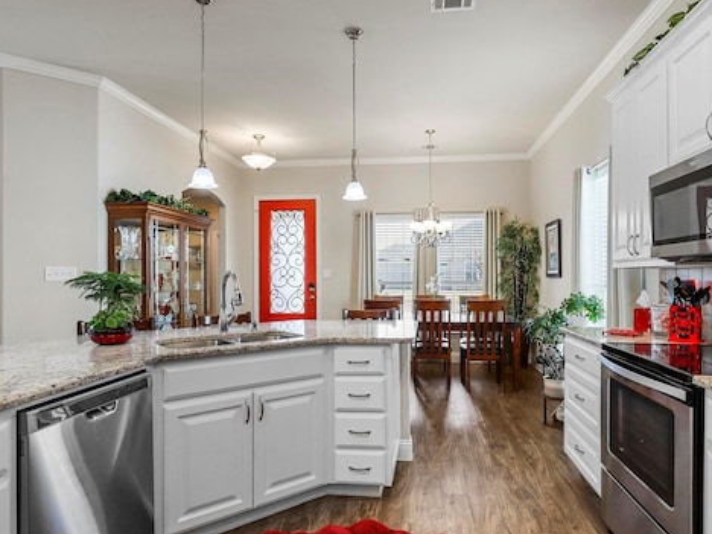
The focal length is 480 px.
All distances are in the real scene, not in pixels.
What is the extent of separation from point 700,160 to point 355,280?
5.27 m

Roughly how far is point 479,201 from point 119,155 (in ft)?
14.8

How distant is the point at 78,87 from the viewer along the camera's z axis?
4.07 m

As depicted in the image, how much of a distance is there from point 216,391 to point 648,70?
2.63 metres

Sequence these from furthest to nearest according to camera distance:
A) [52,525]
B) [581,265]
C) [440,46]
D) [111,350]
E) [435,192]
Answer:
[435,192] > [581,265] > [440,46] > [111,350] > [52,525]

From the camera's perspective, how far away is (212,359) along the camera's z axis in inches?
84.8

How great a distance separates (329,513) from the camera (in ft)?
7.91

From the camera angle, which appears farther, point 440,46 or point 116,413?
point 440,46

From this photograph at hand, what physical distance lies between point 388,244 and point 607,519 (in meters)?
5.06

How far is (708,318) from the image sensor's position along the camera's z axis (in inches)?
90.4

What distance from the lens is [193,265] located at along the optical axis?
526 cm

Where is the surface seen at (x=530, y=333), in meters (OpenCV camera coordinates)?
(1.97, 0.75, 5.28)

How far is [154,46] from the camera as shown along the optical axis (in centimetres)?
355

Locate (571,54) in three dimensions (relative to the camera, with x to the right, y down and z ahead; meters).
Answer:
(1.62, -1.59, 3.52)

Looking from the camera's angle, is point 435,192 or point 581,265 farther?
point 435,192

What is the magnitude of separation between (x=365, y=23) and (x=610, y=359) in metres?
2.50

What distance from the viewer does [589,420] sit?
2.46m

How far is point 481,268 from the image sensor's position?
21.9 feet

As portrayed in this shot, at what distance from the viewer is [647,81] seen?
2.37 meters

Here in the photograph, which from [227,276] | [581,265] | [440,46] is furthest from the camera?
[581,265]

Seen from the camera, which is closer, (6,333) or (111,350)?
(111,350)

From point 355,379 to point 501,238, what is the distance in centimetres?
445

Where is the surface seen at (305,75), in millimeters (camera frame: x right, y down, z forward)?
(-415, -1581, 3970)
